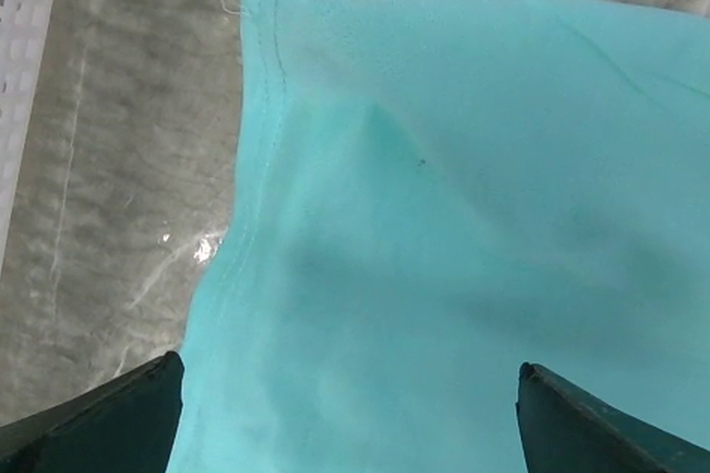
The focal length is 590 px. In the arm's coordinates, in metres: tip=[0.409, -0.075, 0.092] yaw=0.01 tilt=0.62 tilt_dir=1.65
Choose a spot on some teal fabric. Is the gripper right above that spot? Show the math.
Teal fabric: at (491, 180)
Spot straight below the gripper: (368, 295)
Offset right in the picture ≈ 0.043 m
Offset up in the picture ≈ 0.044 m
Picture right, in the arm's axes = (cos(yaw), sin(yaw)) = (cos(0.01), sin(0.01)) = (1.000, 0.010)
Picture up, in the arm's axes = (-sin(yaw), cos(yaw)) = (-0.010, 1.000)
Move = offset right × picture right + offset up × picture up = 0.043 × (1.000, 0.010) + 0.044 × (-0.010, 1.000) = (0.043, 0.044) m
New position = tip + move = (0.409, -0.075) + (0.043, 0.044) = (0.452, -0.031) m
Length of the move = √(0.043² + 0.044²) = 0.062 m
Lined up (within 0.02 m)? 0.062 ≥ 0.02, so no
